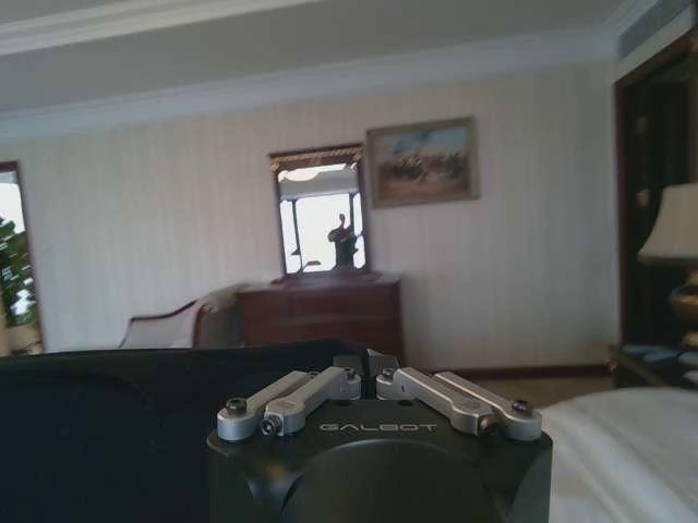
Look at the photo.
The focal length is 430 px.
How far does the camera sit from the spot at (450, 292)?
(a) 10.8 ft
(b) 21.5 ft
(c) 42.9 ft
Answer: a
Distance, the spot at (450, 292) to the spot at (378, 304)?
(a) 0.4 ft
(b) 2.3 ft
(c) 0.7 ft
(d) 1.3 ft
Answer: b
Which one is more in the foreground, the spot at (579, 380) or the spot at (653, 75)?
(a) the spot at (579, 380)
(b) the spot at (653, 75)
Answer: b
Camera distance of the spot at (611, 180)?
(a) 14.0 ft
(b) 19.6 ft
(c) 9.9 ft
Answer: c
Estimate how far from the lens the spot at (399, 304) is.
(a) 9.4 ft
(b) 26.5 ft
(c) 15.8 ft
(d) 44.4 ft
Answer: a
